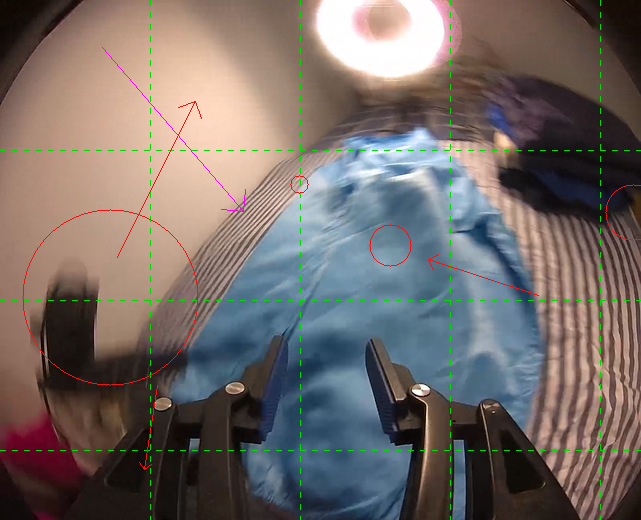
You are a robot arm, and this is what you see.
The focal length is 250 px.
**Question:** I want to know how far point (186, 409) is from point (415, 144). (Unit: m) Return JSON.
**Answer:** {"answer_m": 0.531}

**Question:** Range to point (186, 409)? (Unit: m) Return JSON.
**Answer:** {"answer_m": 0.068}

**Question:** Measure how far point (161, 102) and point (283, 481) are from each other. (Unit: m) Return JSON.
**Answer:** {"answer_m": 0.710}

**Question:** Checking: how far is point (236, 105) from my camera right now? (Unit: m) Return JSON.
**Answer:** {"answer_m": 0.519}

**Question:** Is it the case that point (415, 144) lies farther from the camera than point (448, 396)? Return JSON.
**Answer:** {"answer": true}

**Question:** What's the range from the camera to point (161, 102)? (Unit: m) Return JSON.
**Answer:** {"answer_m": 0.362}

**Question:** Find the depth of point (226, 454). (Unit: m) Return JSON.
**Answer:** {"answer_m": 0.049}

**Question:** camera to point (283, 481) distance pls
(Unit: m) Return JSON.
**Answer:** {"answer_m": 0.182}

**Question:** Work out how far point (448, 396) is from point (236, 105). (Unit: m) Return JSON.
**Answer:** {"answer_m": 0.748}

